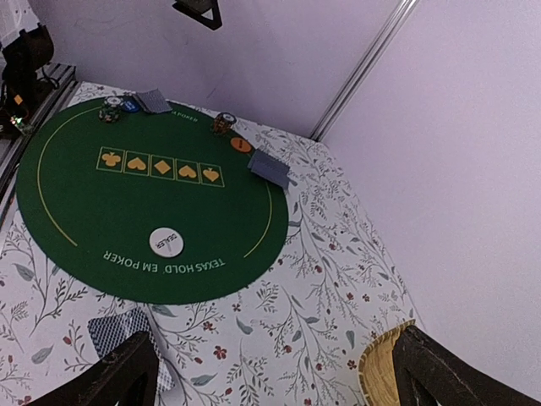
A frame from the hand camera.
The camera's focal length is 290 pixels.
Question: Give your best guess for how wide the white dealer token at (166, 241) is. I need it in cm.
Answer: around 5 centimetres

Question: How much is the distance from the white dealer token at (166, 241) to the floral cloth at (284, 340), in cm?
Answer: around 21 centimetres

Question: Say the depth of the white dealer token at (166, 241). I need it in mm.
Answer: around 369 millimetres

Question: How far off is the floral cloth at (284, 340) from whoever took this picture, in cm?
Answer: around 35 centimetres

